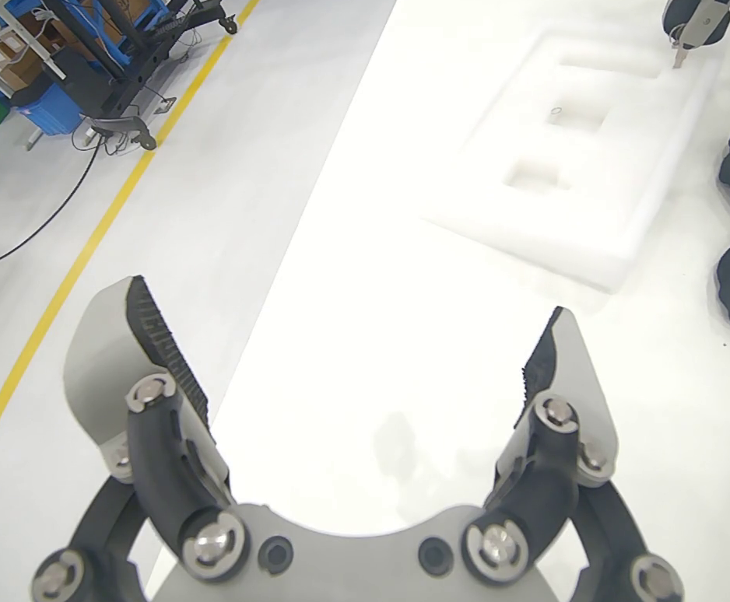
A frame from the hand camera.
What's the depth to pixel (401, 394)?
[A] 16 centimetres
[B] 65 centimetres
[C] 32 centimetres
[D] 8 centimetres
C
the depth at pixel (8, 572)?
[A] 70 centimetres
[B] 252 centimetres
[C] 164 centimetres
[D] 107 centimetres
D
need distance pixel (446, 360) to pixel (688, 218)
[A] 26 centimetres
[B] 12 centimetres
A
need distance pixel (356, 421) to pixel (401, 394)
4 centimetres.
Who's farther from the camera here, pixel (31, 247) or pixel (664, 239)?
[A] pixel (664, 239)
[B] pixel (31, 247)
B
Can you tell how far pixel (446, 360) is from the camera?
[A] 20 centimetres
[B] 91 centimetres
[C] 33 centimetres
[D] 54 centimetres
C
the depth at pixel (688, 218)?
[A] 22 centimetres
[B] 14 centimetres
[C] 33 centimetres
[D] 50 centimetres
C
